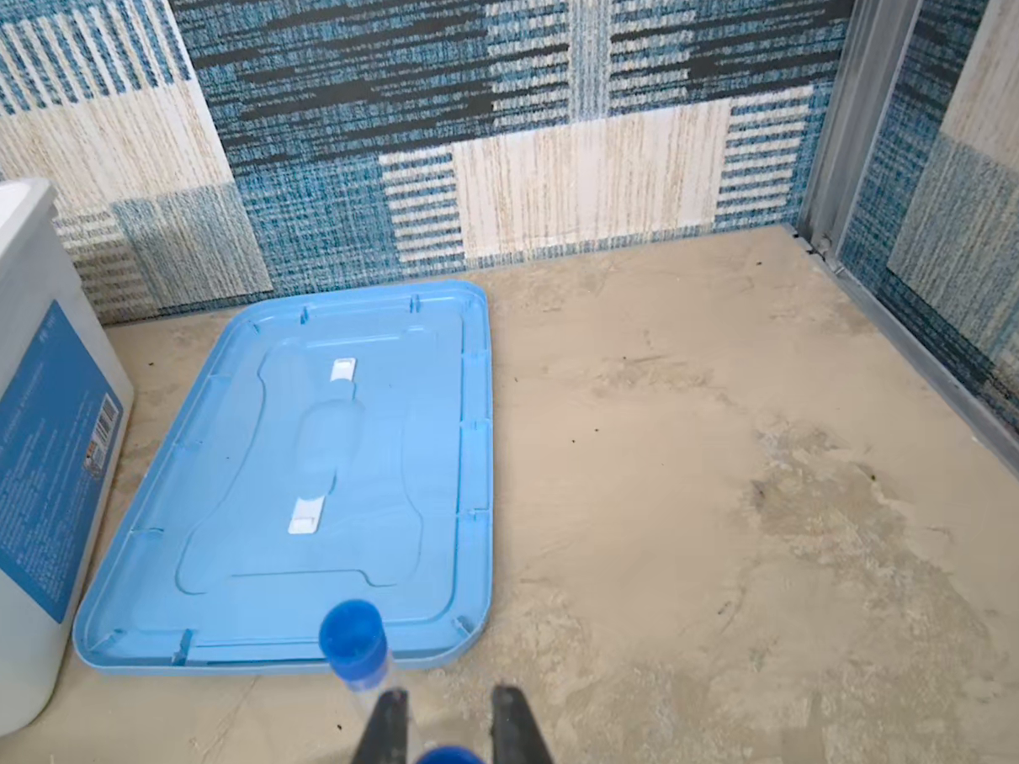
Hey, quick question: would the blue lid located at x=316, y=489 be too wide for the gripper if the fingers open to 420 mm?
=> No
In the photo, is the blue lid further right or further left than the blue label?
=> Right
